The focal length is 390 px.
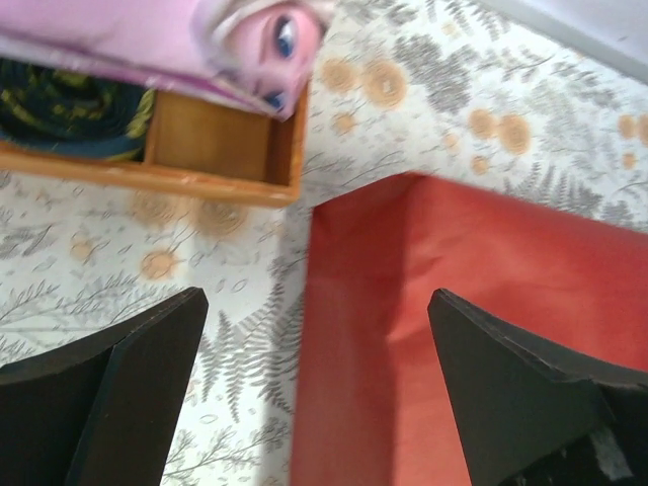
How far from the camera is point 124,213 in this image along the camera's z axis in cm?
25.1

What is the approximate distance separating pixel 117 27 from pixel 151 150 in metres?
0.061

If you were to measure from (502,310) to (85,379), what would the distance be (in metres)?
0.173

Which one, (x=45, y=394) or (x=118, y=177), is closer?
(x=45, y=394)

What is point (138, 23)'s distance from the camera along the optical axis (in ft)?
0.573

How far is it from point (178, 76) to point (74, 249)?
0.416 feet

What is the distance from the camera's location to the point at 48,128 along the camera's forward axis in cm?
19.5

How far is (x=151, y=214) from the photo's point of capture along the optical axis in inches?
10.10

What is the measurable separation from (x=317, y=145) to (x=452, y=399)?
22.2cm

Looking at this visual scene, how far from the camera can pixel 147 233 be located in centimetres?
25.5

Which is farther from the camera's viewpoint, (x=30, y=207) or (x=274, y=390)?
(x=274, y=390)

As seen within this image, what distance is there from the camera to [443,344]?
0.135m

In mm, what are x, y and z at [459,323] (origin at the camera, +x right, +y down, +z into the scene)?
(40, 23, 119)

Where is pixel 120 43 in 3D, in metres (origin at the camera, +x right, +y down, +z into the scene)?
(-0.092, -0.092, 0.175)

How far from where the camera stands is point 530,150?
1.267 feet

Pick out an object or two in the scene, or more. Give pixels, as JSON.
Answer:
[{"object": "bag", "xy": [413, 349]}]

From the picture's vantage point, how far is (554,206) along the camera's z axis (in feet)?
1.299
